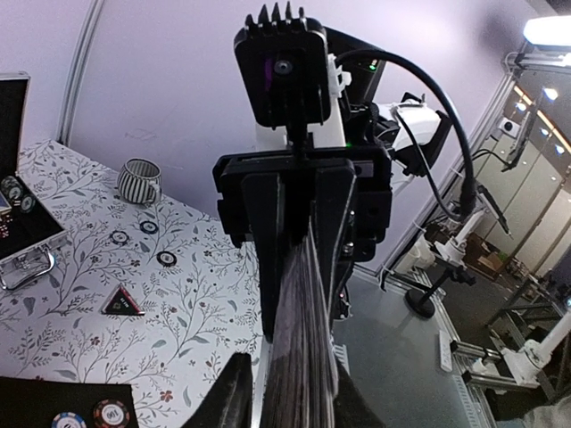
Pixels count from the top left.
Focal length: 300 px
- Ranking the point at <68, 292> and the point at <170, 142> by distance from the camera, which comes out farther?
- The point at <170, 142>
- The point at <132, 196>: how much farther than the point at <153, 380>? No need to be exact.
- 278 millimeters
- Tell me which of the point at <172, 341> and the point at <245, 127> sits nearer to the lens.
- The point at <172, 341>
- Tell me how far into the scene the point at <419, 230> sits, measured from the camera. No need to be exact.
- 782 millimeters
- The point at <153, 380> from the point at <68, 292>, distance? No need to be exact.
- 186 millimeters
